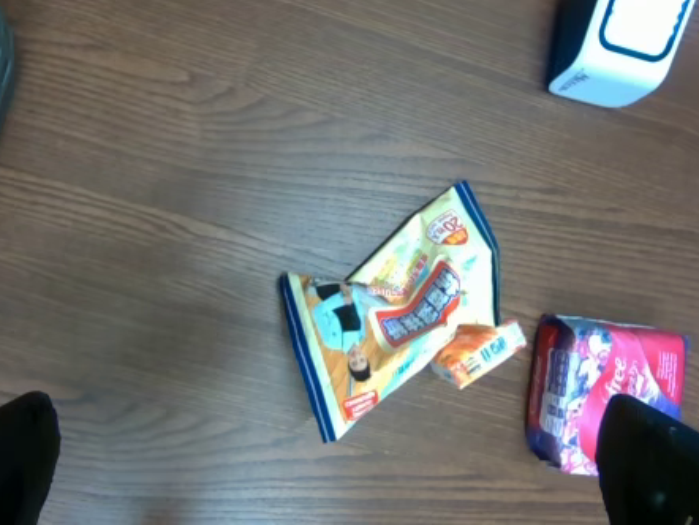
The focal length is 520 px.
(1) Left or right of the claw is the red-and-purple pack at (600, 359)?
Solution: right
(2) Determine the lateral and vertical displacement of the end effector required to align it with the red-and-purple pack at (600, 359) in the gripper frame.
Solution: right: 9.5 inches, down: 8.4 inches
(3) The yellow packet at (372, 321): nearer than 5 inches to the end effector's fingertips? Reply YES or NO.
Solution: NO
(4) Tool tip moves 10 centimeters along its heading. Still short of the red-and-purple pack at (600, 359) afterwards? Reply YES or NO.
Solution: YES
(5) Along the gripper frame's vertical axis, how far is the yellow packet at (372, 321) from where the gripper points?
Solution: down: 6.7 inches
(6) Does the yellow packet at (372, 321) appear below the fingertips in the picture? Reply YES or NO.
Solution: NO
